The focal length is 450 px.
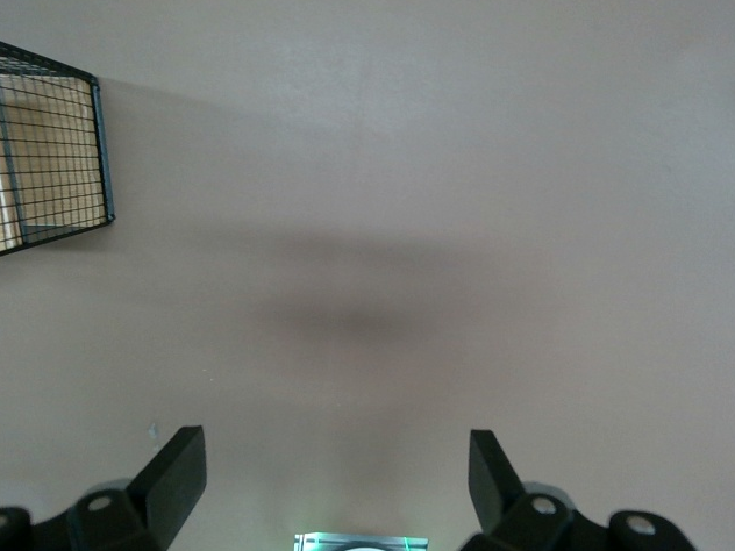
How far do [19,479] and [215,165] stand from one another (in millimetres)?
501

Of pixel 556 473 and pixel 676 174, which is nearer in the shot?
pixel 676 174

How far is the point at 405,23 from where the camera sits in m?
0.479

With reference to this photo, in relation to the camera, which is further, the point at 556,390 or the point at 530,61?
the point at 556,390

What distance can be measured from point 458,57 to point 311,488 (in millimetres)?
583

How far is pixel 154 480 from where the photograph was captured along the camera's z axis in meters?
0.116

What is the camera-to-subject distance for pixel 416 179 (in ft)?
1.713

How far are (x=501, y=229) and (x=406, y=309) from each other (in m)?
0.152

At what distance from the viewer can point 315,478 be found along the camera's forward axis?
0.623 meters

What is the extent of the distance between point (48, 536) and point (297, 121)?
45.9cm

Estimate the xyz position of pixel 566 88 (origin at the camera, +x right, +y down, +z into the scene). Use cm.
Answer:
(22.6, -21.1, 50.5)

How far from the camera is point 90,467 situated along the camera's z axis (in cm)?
60.0

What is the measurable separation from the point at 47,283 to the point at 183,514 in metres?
0.520

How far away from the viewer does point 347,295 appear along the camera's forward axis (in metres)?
0.555

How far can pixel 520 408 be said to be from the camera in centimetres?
61.1

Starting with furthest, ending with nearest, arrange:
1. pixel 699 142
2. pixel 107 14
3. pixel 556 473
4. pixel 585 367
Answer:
pixel 556 473 > pixel 585 367 > pixel 699 142 > pixel 107 14

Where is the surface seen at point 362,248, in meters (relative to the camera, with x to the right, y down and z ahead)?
(-0.006, -0.033, 0.540)

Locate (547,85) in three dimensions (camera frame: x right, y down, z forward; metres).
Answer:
(0.202, -0.214, 0.502)

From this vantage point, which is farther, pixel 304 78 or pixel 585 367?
pixel 585 367

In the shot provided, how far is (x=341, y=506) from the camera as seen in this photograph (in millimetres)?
638

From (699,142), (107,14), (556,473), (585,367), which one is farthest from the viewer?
(556,473)

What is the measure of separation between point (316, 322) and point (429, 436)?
22.6 cm

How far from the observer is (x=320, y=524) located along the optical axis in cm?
64.4
